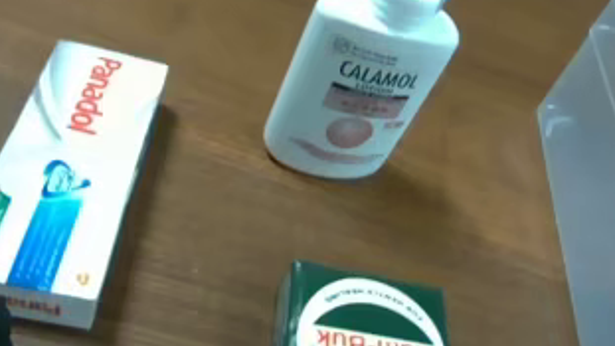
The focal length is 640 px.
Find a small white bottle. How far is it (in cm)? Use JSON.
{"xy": [378, 42], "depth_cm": 25.1}
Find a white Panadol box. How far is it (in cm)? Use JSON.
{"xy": [32, 244], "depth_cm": 21.6}
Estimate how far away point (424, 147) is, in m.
0.352
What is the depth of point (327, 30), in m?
0.253
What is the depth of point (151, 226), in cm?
26.4
